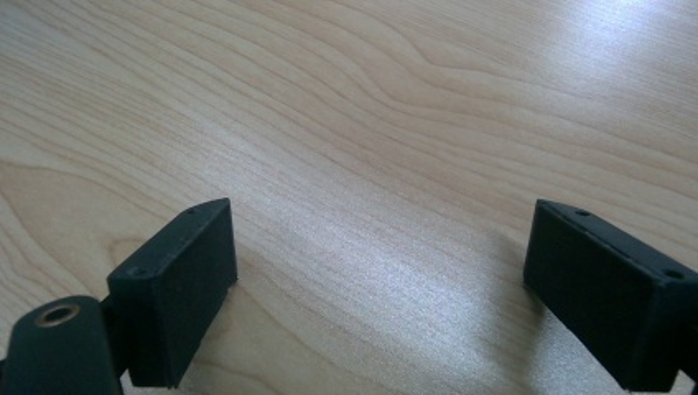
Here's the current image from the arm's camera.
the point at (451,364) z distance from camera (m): 0.090
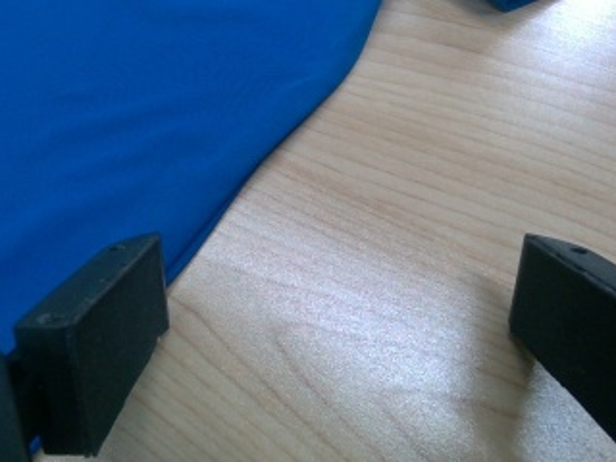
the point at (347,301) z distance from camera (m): 0.104
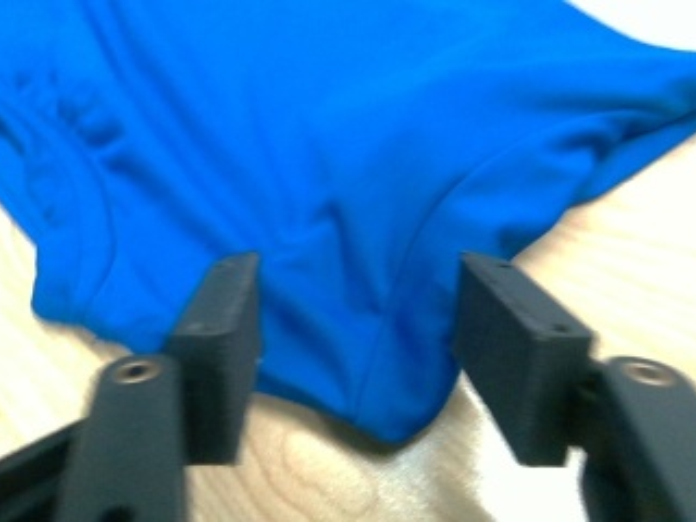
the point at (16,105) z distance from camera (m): 0.164
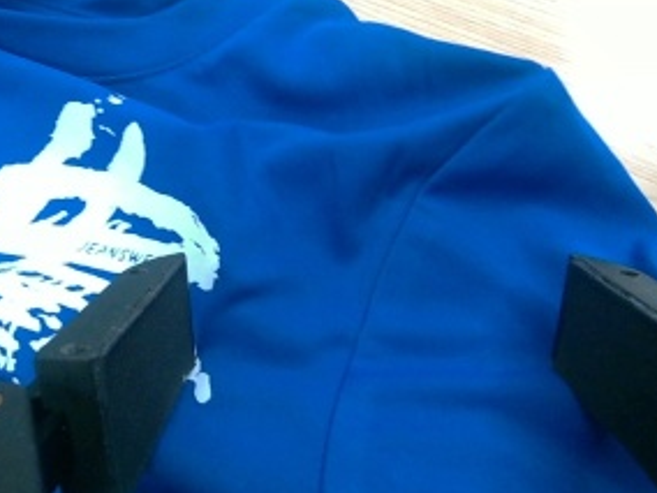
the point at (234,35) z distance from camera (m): 0.143
